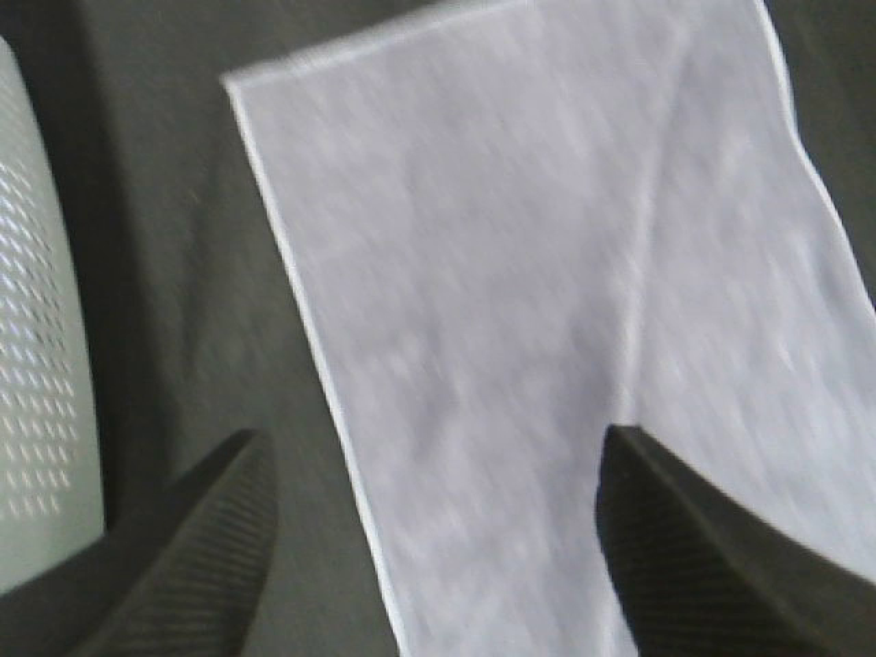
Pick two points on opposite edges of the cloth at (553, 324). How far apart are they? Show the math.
Physical span ~ 29.4 cm
Edges: (327, 394), (845, 236)
Apparent span = sqrt((845 - 327)**2 + (394 - 236)**2) = 542 px
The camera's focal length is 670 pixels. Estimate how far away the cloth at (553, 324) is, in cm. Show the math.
Depth = focal length * physical span / apparent span = 670 * 29.4 / 542 = 36.3 cm
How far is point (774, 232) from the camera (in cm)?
37.5
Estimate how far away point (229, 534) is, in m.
0.096
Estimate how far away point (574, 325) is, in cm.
36.3
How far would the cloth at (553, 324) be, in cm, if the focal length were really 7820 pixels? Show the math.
Depth = focal length * physical span / apparent span = 7820 * 29.4 / 542 = 424.2 cm
